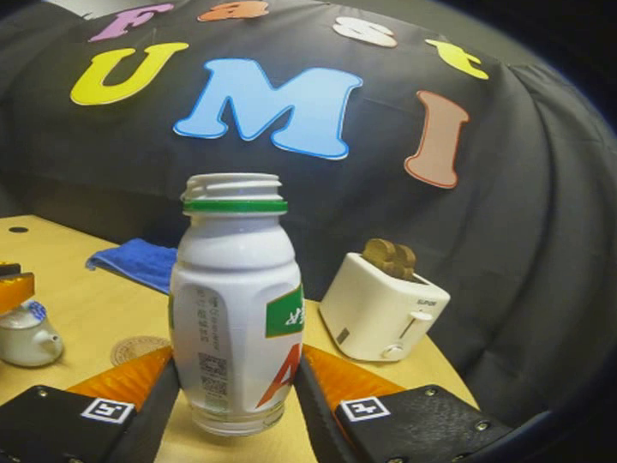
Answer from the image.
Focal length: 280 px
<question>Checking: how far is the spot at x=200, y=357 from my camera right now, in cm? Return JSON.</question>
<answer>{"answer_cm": 8.6}</answer>
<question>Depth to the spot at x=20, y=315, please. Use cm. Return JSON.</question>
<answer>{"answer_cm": 11.2}</answer>
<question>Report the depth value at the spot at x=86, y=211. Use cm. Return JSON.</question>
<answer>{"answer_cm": 49.9}</answer>
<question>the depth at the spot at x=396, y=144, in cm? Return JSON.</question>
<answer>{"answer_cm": 54.8}</answer>
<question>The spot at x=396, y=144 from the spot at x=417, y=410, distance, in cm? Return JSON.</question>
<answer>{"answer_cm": 57.5}</answer>
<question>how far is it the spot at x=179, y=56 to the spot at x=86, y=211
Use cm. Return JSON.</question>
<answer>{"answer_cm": 49.3}</answer>
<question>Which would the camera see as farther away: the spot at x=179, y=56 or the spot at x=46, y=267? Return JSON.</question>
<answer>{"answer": "spot at x=179, y=56"}</answer>
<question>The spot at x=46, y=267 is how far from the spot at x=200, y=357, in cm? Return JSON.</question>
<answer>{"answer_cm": 42.7}</answer>
